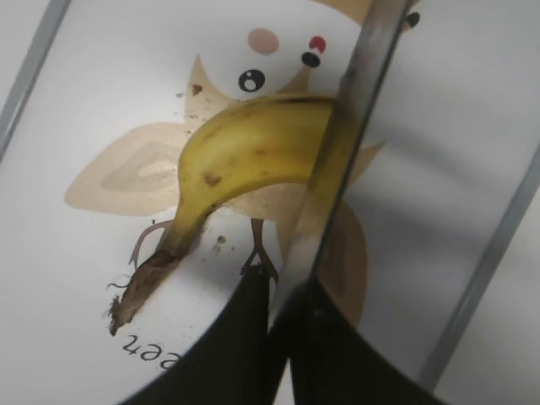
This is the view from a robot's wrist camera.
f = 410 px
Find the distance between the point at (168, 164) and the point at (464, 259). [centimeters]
Somewhere around 13.8cm.
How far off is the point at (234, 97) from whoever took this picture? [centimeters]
Somewhere near 17.7cm.
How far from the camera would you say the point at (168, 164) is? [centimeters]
17.9cm from the camera.
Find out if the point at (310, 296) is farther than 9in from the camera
nope
